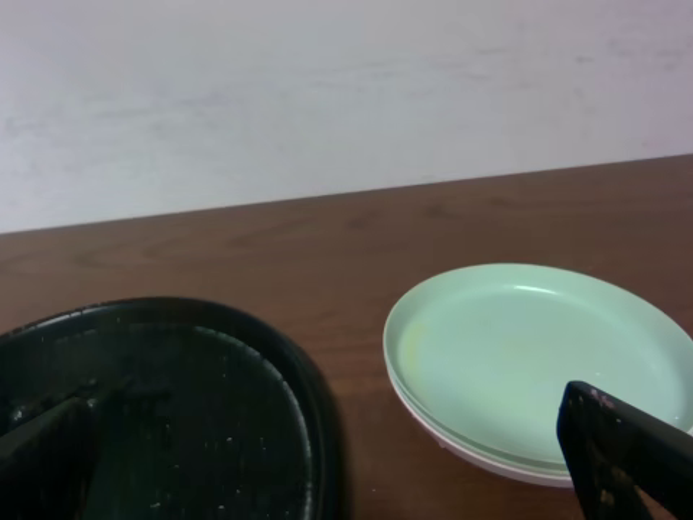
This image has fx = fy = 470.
Distance of point (159, 486) from camera < 0.1 m?
Answer:
No.
I'd like the distance from the camera to point (628, 252).
Answer:
Approximately 0.433 m.
Estimate how far from the lens point (670, 74) is.
Answer:
Approximately 0.548 m.
Tell me the distance between the camera and point (172, 122).
Answer:
Approximately 0.552 m.
what depth is point (432, 140) at
Answer:
Approximately 0.577 m.
Point (582, 25) — depth?
Answer:
Approximately 0.517 m.
Can you tell how far point (501, 75) is from the camera?
Answer:
Approximately 0.541 m.
If you stretched a string from point (582, 25) straight to point (670, 74), how long would it be?
Answer:
Approximately 0.123 m.
